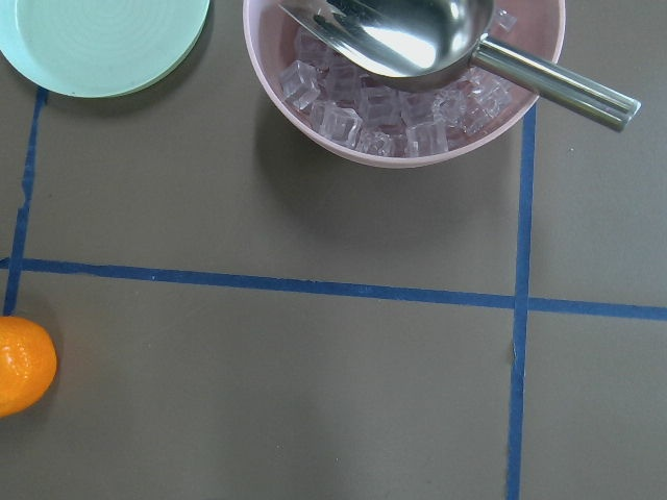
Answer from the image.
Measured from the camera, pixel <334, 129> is 13.2 inches away.
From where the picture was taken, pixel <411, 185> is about 15.1 inches away.
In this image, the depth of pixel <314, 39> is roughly 13.4 inches.
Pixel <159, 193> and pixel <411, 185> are 7.9 inches apart.
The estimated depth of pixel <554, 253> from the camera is 14.7 inches.
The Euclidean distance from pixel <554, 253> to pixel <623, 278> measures 2.2 inches.
